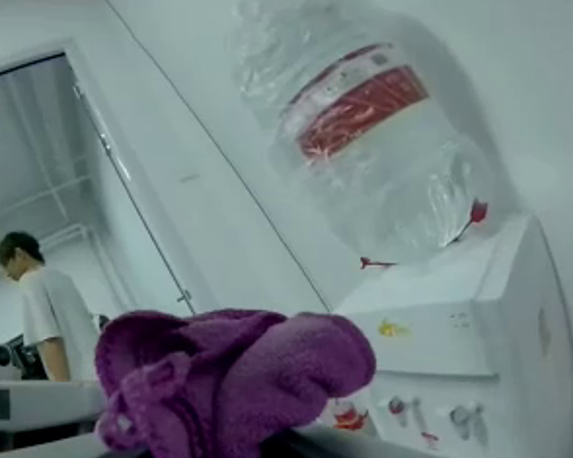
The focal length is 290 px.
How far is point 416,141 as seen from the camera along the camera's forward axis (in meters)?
0.361

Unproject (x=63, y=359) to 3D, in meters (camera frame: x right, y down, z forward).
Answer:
(-0.837, 0.491, 0.847)

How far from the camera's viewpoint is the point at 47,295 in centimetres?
90.8

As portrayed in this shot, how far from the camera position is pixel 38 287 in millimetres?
899

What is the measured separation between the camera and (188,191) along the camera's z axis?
42.37 inches

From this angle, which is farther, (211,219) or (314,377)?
(211,219)

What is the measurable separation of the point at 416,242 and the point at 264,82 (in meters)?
0.312

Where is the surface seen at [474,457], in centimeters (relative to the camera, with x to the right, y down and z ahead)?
(32.7, 35.5, 37.2)

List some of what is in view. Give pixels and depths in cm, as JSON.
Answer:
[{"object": "purple cloth", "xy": [199, 371], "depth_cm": 8.0}]

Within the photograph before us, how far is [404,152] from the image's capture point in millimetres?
363

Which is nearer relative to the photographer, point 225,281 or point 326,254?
point 326,254

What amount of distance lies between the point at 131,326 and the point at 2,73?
1.613m

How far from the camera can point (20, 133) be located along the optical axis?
2.206 metres

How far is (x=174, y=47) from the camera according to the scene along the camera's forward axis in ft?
2.986

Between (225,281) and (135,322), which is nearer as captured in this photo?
(135,322)

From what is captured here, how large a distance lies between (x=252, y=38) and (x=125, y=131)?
0.889m

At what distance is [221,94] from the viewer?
84.8cm

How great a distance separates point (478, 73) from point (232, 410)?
21.91 inches
